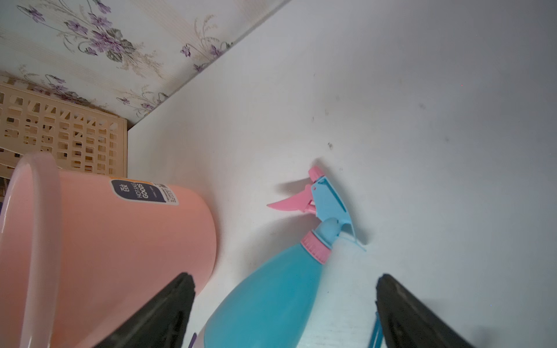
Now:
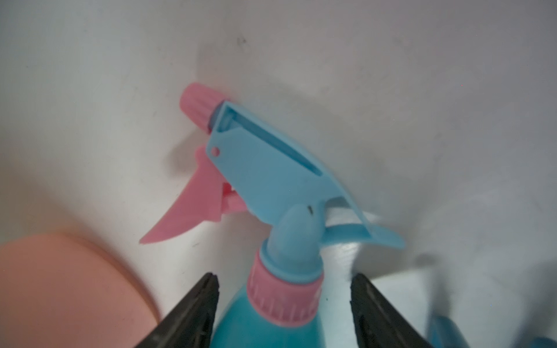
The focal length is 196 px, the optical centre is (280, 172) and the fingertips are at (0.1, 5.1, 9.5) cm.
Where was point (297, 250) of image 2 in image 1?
[327, 235]
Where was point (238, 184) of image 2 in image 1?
[316, 202]
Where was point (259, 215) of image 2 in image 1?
[319, 216]
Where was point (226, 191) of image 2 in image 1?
[309, 203]
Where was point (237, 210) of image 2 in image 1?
[311, 211]
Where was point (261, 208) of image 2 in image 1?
[321, 214]
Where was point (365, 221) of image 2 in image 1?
[355, 239]
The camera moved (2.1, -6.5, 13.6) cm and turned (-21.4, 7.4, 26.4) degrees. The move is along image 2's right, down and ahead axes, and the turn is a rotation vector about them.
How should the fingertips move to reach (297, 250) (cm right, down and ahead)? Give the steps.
Match in image 1: (327, 235)
Lens distortion: small
Corrected for the turn = (327, 235) rotated by (21.4, -7.4, -26.4) degrees = (306, 141)
Disparity in y = 141 - 250 = -109 px
Pixels from centre = 141 - 172 = -31 px
Depth = (focal length · move down - pixels from centre · move ahead) / disparity = (196 · (-6.5) - (-31) · 13.6) / (-109) = (-1274 - (-421.6)) / (-109) = -852.4 / (-109) = 7.8 cm
Right of the camera ≈ 0.7 cm
Down from the camera ≈ 2.9 cm
From the fingertips = (right, down, depth) - fingertips = (0.7, 2.9, 7.8) - (0.1, 5.1, 9.5) = (0.6, -2.2, -1.7) cm
Between the fingers? no
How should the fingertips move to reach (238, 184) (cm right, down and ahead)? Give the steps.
Match in image 1: (316, 202)
Lens distortion: small, but non-square pixels can throw off triangulation
Depth by eye ≈ 7.8 cm
Right of the camera = (x - centre x) · depth / focal length = (238 - 280) · 7.8 / 196 = -1.7 cm
Down from the camera = (y - centre y) · depth / focal length = (184 - 172) · 7.8 / 196 = 0.5 cm
From the fingertips = (right, down, depth) - fingertips = (-1.7, 0.5, 7.8) - (0.1, 5.1, 9.5) = (-1.8, -4.6, -1.7) cm
Between the fingers? no
